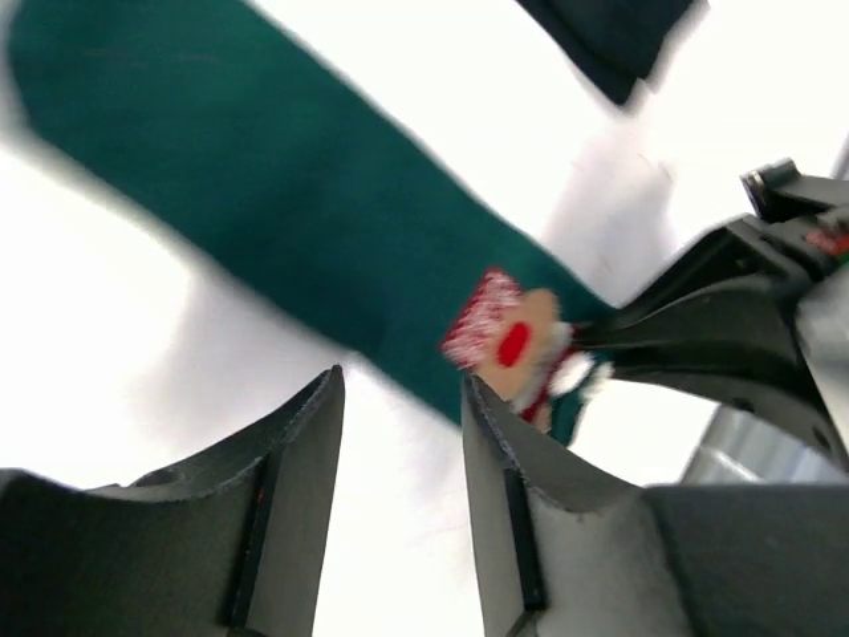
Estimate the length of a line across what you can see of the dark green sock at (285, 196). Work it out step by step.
Real span ~ 7.9 cm
Endpoints: (231, 272), (358, 95)
Span in pixels = sqrt((358 - 231)**2 + (272 - 95)**2) = 218 px
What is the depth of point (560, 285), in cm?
23.2
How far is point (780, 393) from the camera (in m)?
0.144
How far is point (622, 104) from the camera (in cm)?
24.6
